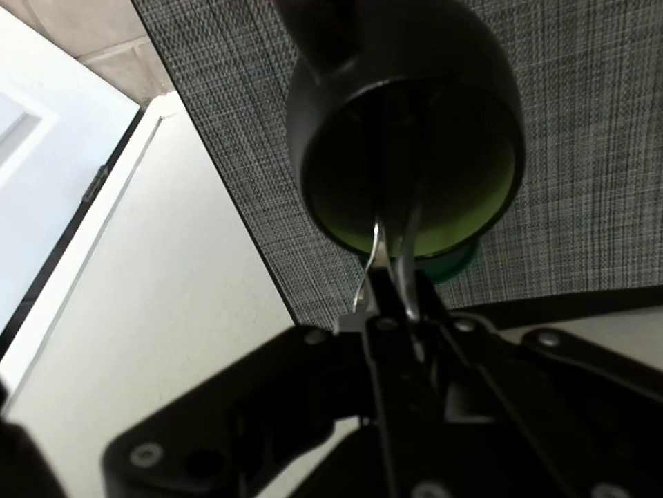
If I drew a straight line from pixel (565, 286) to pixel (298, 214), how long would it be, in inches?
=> 8.4in
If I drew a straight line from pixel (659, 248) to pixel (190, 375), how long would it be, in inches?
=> 16.8in
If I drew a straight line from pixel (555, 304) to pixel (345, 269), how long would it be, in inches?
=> 6.8in
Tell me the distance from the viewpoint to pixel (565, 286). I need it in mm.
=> 398mm
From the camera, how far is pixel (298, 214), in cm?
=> 35.2cm
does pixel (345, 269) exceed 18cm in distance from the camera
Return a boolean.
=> true
